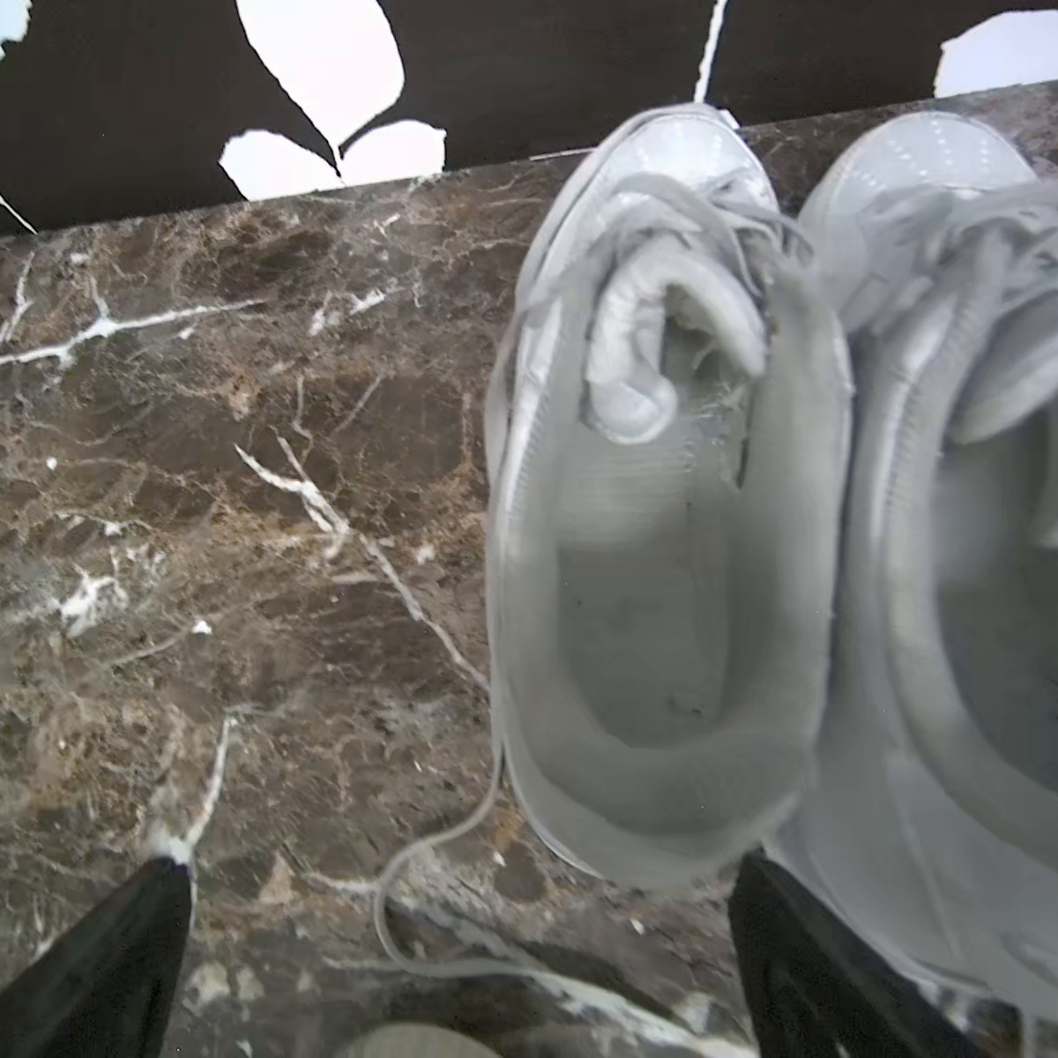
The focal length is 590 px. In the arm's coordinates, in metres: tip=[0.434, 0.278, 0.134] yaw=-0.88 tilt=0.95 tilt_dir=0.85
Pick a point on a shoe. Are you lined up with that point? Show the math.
Shoe: at (1049, 828)
Where the gripper would land if it went straight down: (534, 877)
Offset right in the picture ≈ 0.087 m
Offset up in the picture ≈ 0.007 m
Picture right, in the arm's axes = (cos(yaw), sin(yaw)) = (cos(-0.88), sin(-0.88)) = (0.637, -0.771)
Picture up, in the arm's axes = (-sin(yaw), cos(yaw)) = (0.771, 0.637)
Move = offset right × picture right + offset up × picture up = 0.087 × (0.637, -0.771) + 0.007 × (0.771, 0.637) = (0.061, -0.063) m
Goal = tip + move = (0.434, 0.278) + (0.061, -0.063) = (0.495, 0.215) m
Distance to move = √(0.061² + (-0.063)²) = 0.088 m
Lined up (within 0.02 m)? 0.088 ≥ 0.02, so no
